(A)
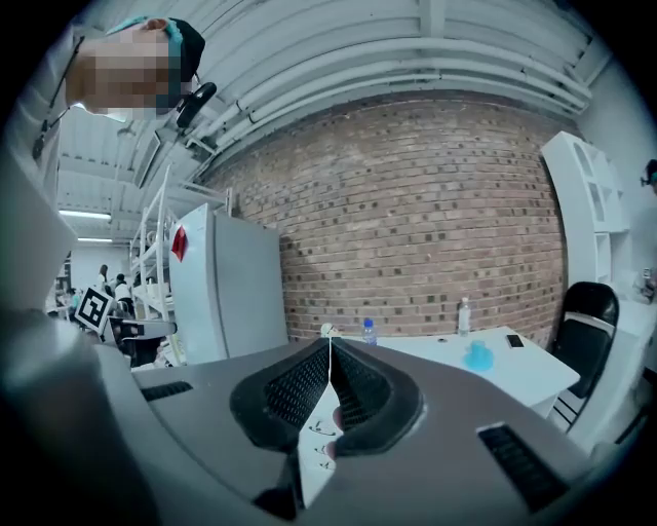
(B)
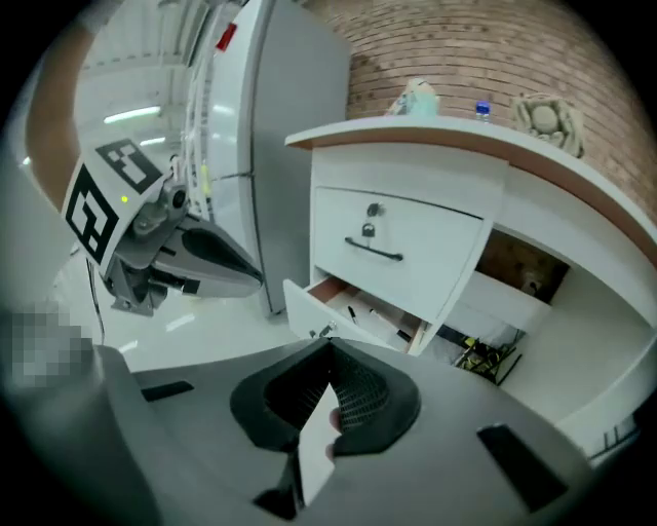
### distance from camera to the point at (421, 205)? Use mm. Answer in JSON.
{"result_mm": 193}

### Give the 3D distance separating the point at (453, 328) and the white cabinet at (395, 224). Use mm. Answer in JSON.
{"result_mm": 883}

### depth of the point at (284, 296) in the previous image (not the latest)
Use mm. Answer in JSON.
{"result_mm": 1119}

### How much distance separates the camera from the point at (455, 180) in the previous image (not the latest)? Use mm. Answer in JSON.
{"result_mm": 712}

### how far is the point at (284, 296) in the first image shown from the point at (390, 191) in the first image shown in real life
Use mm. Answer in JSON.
{"result_mm": 1010}

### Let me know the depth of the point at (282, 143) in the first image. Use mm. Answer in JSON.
{"result_mm": 1124}

